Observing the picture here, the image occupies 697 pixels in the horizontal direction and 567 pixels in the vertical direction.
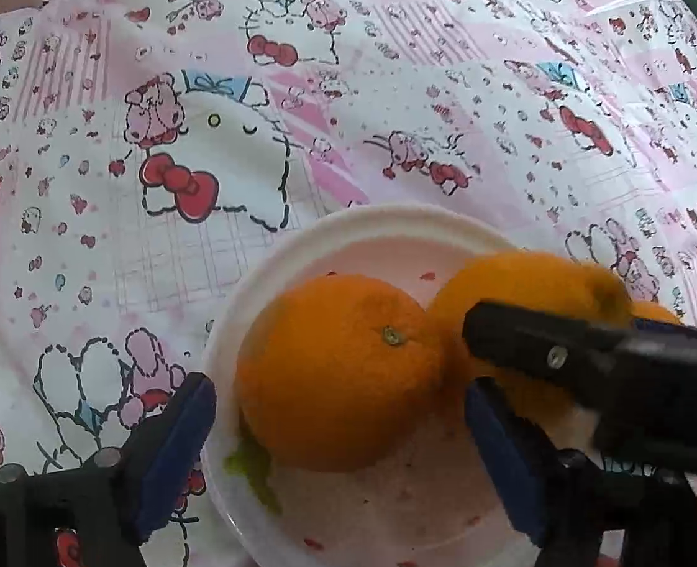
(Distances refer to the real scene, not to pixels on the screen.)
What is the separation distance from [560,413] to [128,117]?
287 millimetres

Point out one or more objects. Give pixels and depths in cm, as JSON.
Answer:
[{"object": "plate", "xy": [337, 229], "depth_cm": 18.7}]

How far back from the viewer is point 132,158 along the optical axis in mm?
194

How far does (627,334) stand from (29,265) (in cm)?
25.4

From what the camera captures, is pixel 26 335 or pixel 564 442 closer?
pixel 26 335

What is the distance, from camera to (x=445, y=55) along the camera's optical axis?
29.2 centimetres

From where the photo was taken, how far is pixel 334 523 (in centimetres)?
14.5

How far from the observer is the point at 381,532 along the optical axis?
14.8 centimetres

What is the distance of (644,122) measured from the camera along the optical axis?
0.319 meters

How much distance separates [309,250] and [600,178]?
0.252 metres

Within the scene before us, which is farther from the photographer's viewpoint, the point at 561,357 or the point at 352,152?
the point at 352,152

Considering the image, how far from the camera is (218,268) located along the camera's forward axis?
18.3cm

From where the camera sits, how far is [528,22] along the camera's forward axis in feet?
1.141

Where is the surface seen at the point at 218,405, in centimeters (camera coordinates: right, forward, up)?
(-5.2, 14.3, -4.9)

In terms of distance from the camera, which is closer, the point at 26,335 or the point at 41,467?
the point at 41,467

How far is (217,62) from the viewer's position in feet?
0.794

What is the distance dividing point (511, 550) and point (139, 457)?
0.546 feet

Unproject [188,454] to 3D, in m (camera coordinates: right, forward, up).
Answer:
(-0.042, 0.089, -0.046)
